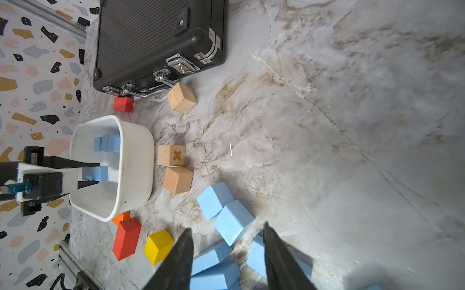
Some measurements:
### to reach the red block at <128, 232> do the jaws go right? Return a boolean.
false

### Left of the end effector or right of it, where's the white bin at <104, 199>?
left

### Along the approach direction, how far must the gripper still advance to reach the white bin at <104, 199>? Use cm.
20.1 centimetres

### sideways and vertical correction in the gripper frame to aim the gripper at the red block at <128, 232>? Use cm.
18.6 centimetres to the left; 18.0 centimetres down

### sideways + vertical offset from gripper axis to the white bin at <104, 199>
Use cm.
27.3 centimetres to the left; 17.2 centimetres down

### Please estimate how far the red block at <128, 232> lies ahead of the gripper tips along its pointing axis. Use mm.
135 millimetres

